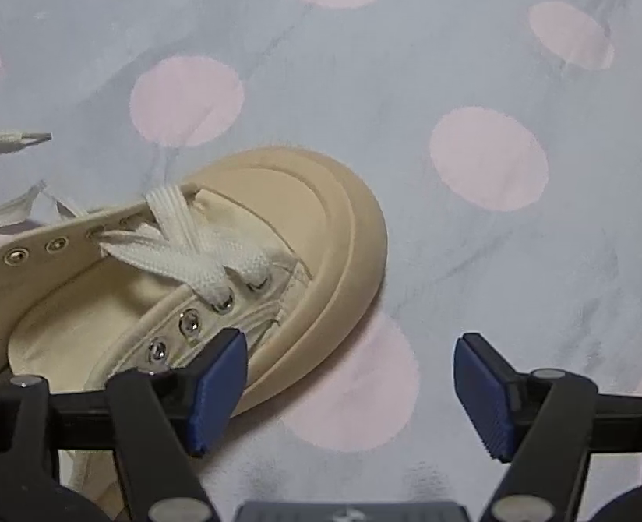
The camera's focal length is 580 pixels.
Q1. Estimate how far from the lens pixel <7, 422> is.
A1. 8.0 cm

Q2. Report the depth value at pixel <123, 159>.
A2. 31.4 cm

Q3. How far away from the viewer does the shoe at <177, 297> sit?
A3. 18.8 cm

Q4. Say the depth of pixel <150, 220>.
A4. 22.0 cm

